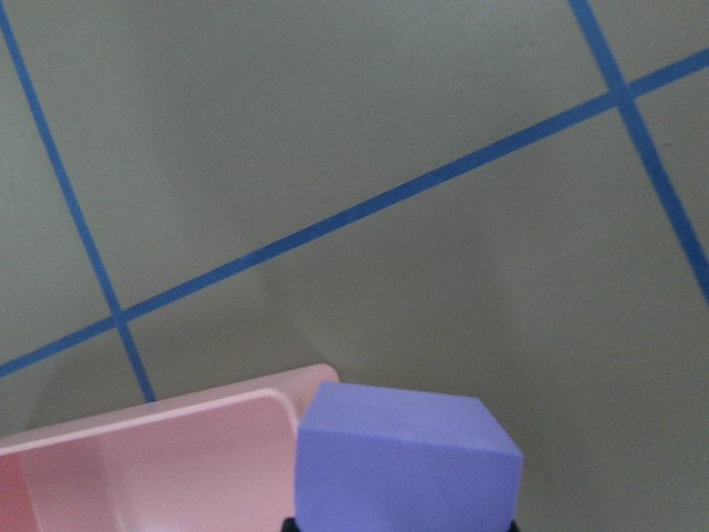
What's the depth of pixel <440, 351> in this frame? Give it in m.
0.343 m
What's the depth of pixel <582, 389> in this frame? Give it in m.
0.321 m
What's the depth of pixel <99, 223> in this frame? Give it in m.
0.409 m
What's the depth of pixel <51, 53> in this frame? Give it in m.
0.413 m
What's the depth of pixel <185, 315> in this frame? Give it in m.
0.393 m
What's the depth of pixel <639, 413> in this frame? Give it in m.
0.313 m
